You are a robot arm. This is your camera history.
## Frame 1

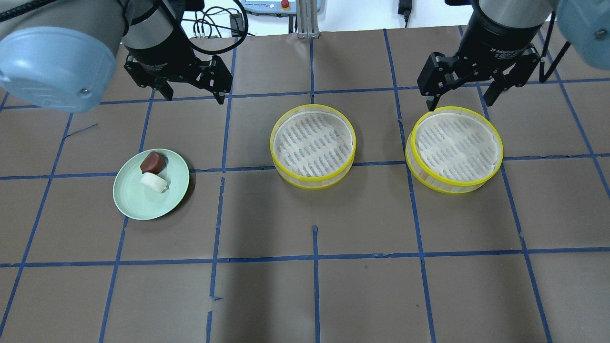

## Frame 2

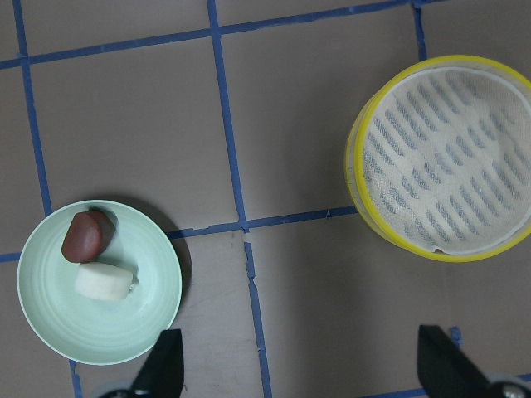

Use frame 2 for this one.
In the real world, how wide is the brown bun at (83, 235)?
0.047 m.
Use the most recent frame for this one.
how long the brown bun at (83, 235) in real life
0.066 m.
